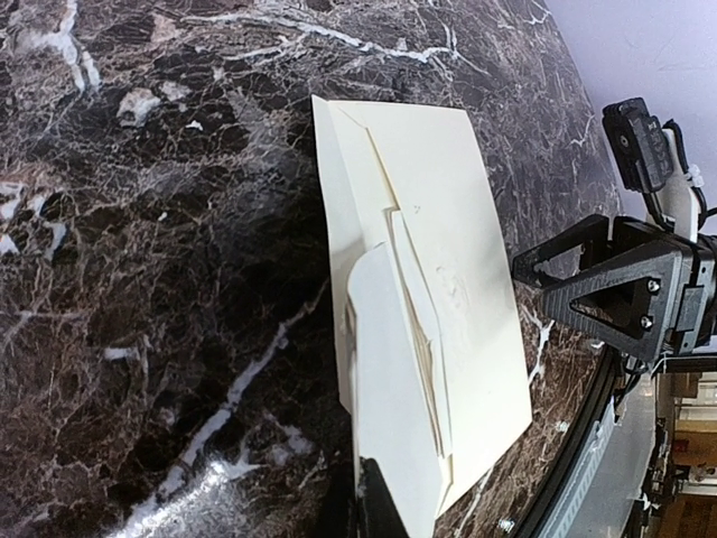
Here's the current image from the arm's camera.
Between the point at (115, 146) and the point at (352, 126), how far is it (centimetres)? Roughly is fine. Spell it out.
ten centimetres

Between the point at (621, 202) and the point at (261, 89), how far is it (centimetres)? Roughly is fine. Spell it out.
sixty centimetres

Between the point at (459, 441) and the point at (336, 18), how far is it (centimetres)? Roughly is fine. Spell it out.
twenty-three centimetres

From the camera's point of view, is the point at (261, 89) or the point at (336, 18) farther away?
the point at (336, 18)

